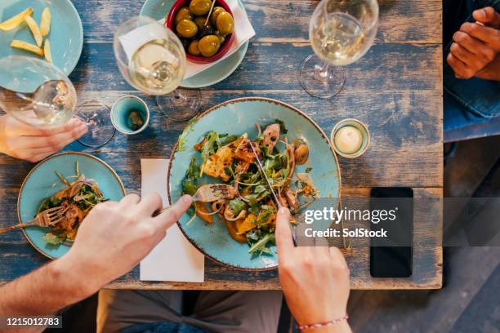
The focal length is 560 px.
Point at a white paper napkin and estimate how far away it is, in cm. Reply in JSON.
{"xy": [174, 244], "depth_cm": 89.0}
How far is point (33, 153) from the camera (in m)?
0.869
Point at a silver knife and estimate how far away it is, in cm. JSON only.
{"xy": [271, 188], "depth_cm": 84.3}
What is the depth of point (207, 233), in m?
0.861
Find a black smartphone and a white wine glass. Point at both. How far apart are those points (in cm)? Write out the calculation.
Black smartphone: pixel (397, 233), depth ≈ 90.1 cm
White wine glass: pixel (155, 65), depth ≈ 82.7 cm
Difference in the image plane ≈ 45.8 cm
Depth difference = 90.1 - 82.7 = 7.4 cm
Distance = √(difference in the image plane² + depth difference²) = √(45.8² + 7.4²) = 46.4 cm
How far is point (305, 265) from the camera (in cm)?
77.5
